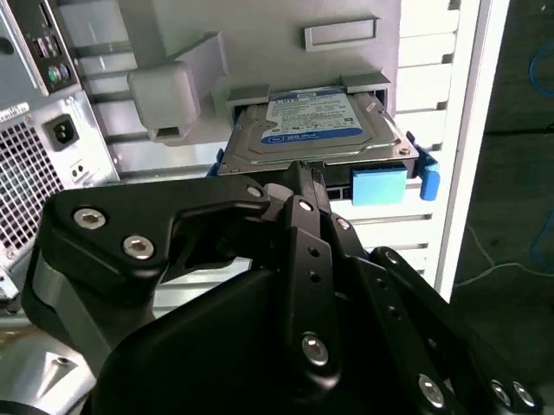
### Tell me the distance between the camera and point (461, 323). In centimetres, please.
9.9

### What is the Euclidean distance between point (453, 316) and point (364, 277) in centimetres?
3.2

### Which one is more distant from the lens: point (364, 277) or point (420, 164)?
point (420, 164)

